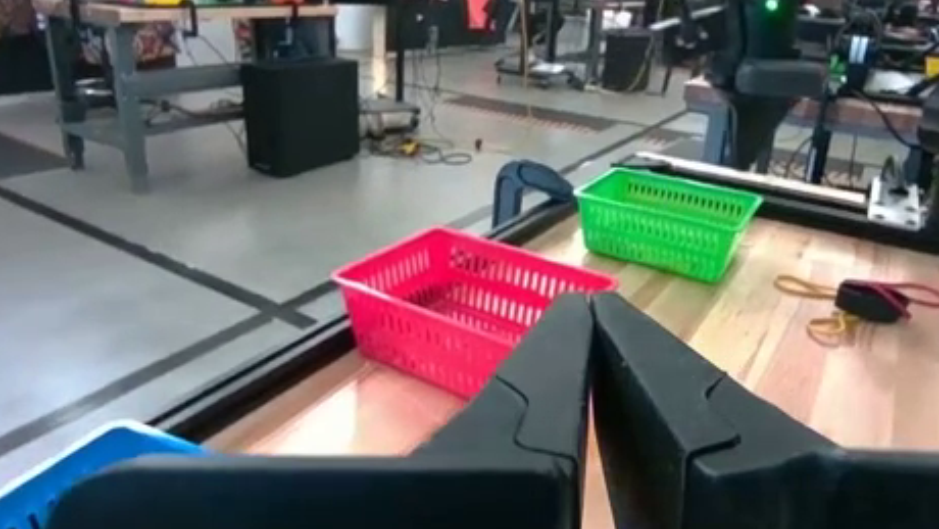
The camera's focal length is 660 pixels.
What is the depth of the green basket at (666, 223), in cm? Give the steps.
Actual size: about 14.1 cm
Opposite edges: (580, 205), (740, 239)
Size in pixels = sqrt((740 - 580)^2 + (239 - 205)^2) = 164 px
Depth = focal length * actual size / size in pixels = 660 * 14.1 / 164 = 56.7 cm
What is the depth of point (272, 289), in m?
2.329
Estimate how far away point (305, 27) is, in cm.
368.6
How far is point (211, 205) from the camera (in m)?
3.045
